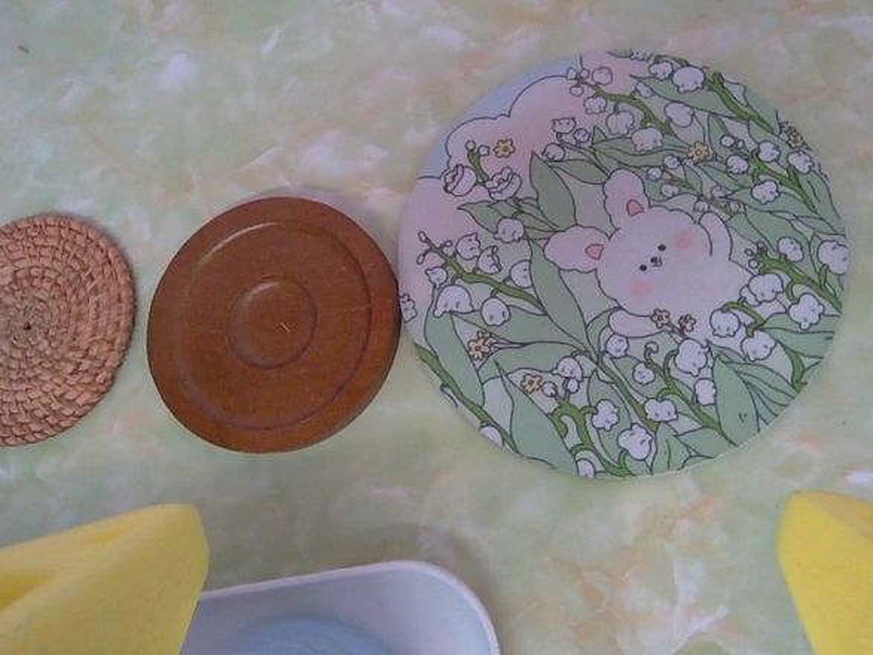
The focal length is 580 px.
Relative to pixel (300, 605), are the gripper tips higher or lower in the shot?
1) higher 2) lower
1)
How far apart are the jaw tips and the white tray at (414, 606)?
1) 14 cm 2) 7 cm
1)
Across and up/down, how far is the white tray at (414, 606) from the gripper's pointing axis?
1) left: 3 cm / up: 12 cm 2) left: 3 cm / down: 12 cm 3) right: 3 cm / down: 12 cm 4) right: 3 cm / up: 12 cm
2)
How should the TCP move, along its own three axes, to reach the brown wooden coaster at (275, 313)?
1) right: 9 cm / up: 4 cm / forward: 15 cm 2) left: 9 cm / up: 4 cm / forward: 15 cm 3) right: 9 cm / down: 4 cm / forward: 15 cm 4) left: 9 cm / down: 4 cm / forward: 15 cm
4)
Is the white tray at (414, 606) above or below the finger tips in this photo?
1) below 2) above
1)
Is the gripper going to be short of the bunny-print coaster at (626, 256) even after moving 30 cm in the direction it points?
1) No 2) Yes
1)
